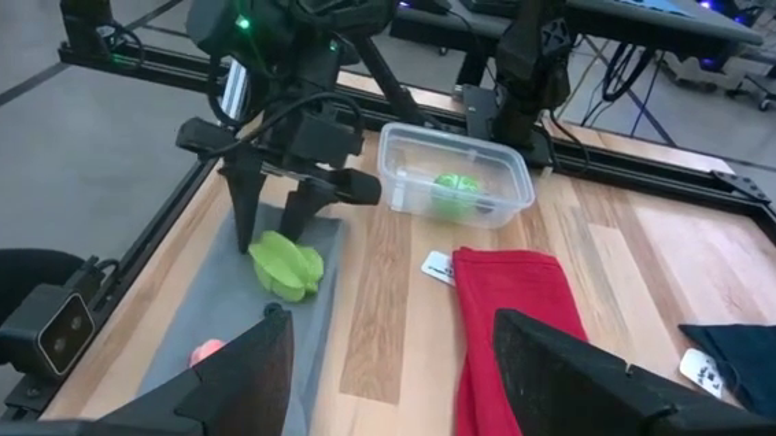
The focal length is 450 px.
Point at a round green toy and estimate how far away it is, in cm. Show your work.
Position in the image: (453, 206)
Edges: (455, 174), (455, 218)
Size in pixels = 218 - 174 = 44 px
Actual size ~ 4.9 cm
Distance from the camera = focal length * actual size / size in pixels = 450 * 4.9 / 44 = 50.1 cm
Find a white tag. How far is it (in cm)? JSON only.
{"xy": [697, 364], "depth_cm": 40.9}
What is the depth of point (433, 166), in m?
0.574
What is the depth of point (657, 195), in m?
0.633
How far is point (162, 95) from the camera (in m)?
2.292
